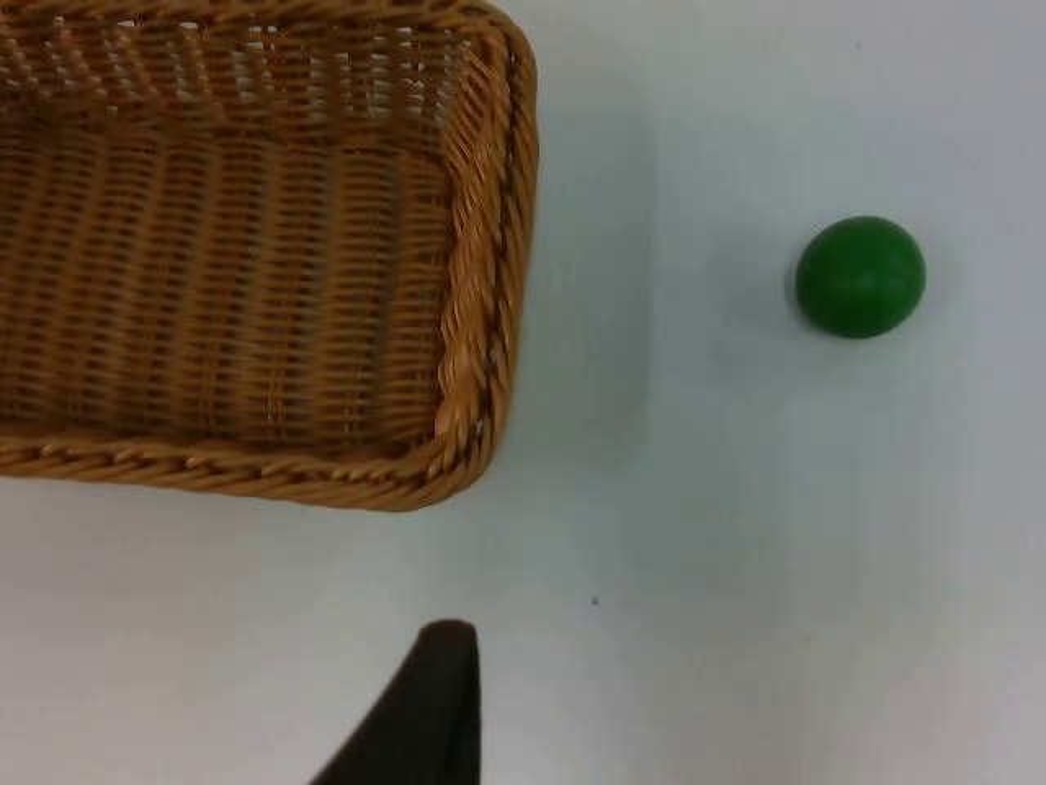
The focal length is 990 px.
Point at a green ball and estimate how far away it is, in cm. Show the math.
Pixel: (862, 275)
Endpoints: (859, 216), (859, 339)
Apparent span = 339 − 216 = 123 px
Physical span ≈ 4.3 cm
Distance = focal length × physical span / apparent span = 990 × 4.3 / 123 = 34.6 cm
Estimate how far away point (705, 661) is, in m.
0.343
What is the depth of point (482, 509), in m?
0.363
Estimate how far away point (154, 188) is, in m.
0.395
